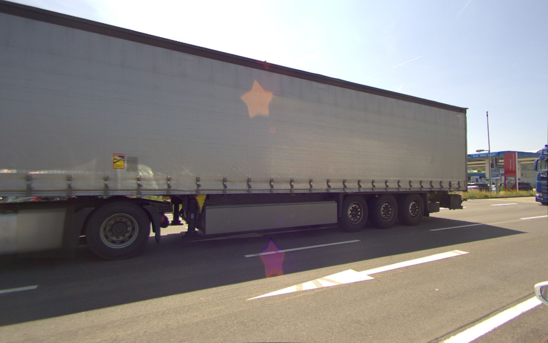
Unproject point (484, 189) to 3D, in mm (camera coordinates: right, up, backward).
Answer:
(18236, -1361, -24557)

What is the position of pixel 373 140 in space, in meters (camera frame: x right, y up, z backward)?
(2.80, 0.91, -8.10)

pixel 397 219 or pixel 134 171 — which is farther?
pixel 397 219

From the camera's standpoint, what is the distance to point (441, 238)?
688cm

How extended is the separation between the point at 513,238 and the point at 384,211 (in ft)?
10.1

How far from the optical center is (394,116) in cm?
858

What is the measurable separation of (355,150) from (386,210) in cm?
217

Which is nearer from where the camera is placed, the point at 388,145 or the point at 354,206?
the point at 354,206

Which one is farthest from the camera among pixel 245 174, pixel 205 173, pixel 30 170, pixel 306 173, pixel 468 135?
pixel 468 135

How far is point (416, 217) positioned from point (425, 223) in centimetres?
37

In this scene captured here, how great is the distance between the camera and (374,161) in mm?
8148

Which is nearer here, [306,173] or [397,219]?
[306,173]

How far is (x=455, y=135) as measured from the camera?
10.3 meters

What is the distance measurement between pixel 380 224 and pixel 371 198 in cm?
108

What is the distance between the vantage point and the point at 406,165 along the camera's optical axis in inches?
348

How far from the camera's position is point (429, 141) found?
9492mm

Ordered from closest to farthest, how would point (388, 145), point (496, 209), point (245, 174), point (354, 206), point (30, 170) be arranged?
point (30, 170), point (245, 174), point (354, 206), point (388, 145), point (496, 209)

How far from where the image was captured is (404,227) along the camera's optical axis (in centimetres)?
823

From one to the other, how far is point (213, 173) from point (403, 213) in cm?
660

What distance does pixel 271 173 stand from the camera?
6.47 m

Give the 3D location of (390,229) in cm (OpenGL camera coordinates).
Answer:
(320, -152, -788)

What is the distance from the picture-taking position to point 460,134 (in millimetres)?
10416

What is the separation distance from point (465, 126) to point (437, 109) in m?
1.77
